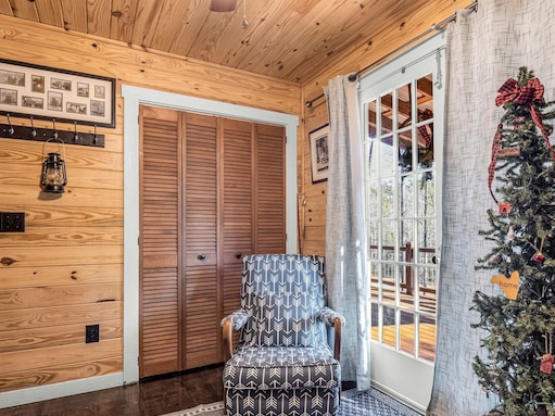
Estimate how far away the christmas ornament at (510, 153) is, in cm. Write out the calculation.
Edge pixels: (496, 153), (520, 151)
Physical size ≈ 8.8 cm
Size in pixels = √((520 − 496)² + (153 − 151)²) = 24 px
Focal length ≈ 350 px
Distance = focal length × physical size ÷ size in pixels = 350 × 8.8 ÷ 24 = 128.3 cm
